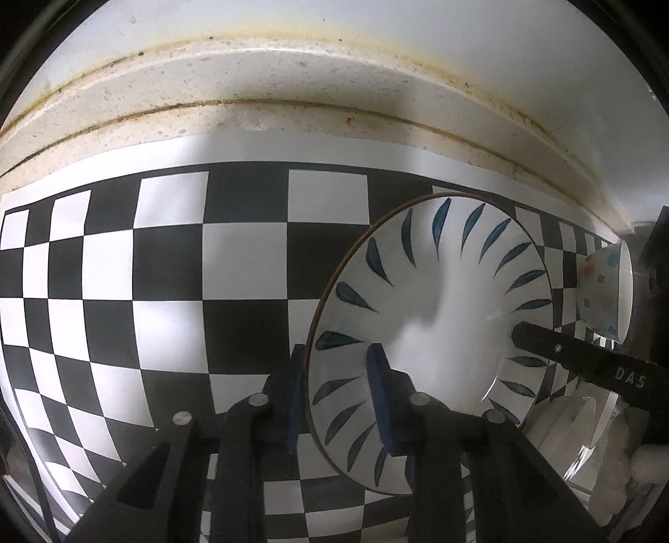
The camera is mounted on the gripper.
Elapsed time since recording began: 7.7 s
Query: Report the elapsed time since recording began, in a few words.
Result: 7.7 seconds
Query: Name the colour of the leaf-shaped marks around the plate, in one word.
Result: Blue
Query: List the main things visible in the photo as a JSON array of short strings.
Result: ["plate with leaf-shaped marks", "checkered surface", "cup with coloured spots", "black gripper", "stained white ledge"]
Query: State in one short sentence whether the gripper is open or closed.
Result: The gripper is open.
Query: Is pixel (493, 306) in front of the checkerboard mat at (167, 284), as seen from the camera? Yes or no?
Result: no
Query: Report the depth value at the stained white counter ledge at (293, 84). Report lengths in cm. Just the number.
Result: 11.1
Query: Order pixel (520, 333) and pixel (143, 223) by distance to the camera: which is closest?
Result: pixel (143, 223)
